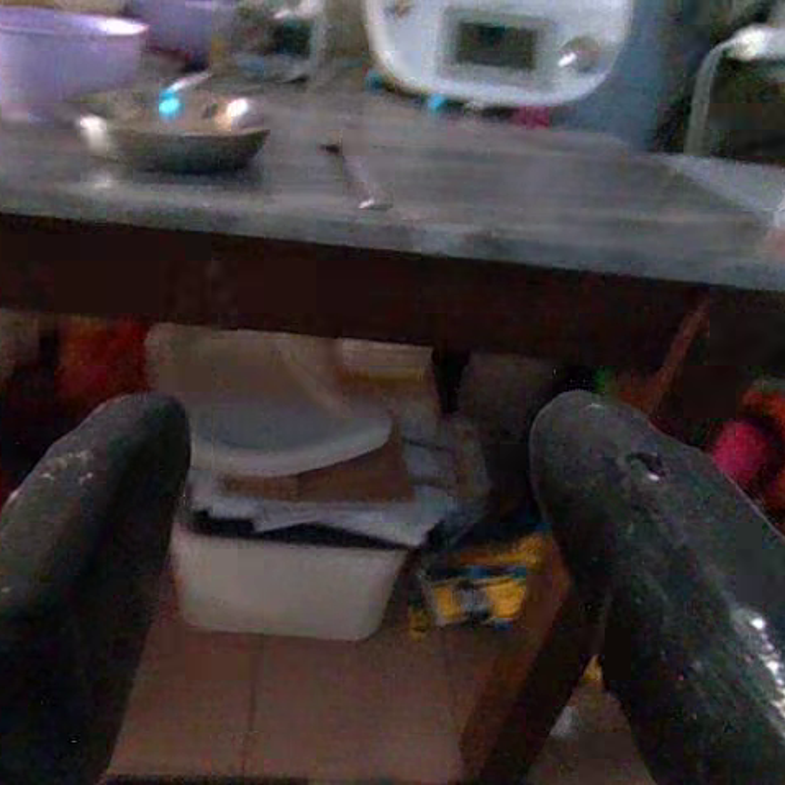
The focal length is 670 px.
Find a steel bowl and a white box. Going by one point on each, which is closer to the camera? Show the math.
Steel bowl: pixel (113, 128), depth ≈ 37.3 cm
White box: pixel (325, 592), depth ≈ 86.6 cm
Depths: 37.3 < 86.6
Closer: steel bowl
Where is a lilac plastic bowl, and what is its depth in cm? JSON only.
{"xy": [30, 59], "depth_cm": 41.7}
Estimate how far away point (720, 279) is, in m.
0.386
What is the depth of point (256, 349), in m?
0.963
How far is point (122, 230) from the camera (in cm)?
37.3
